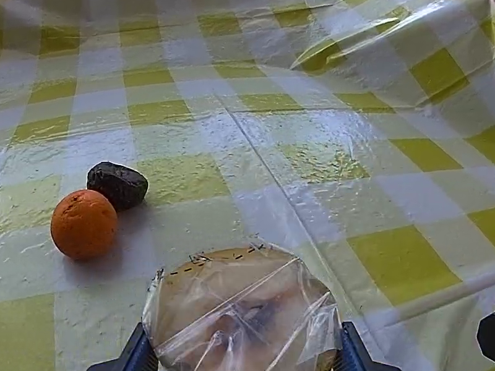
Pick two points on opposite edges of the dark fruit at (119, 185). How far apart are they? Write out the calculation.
Actual span ≈ 3.6 cm
Edges: (94, 165), (141, 202)
Span in the image = √((141 − 94)² + (202 − 165)²) = 60 px
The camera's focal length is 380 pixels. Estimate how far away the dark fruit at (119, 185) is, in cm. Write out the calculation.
Distance from the camera = focal length × actual span / span in the image = 380 × 3.6 / 60 = 22.8 cm
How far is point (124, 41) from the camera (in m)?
0.450
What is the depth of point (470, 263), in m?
0.217
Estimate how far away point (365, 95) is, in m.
0.412
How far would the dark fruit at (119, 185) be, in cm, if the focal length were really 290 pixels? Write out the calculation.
Distance from the camera = focal length × actual span / span in the image = 290 × 3.6 / 60 = 17.4 cm
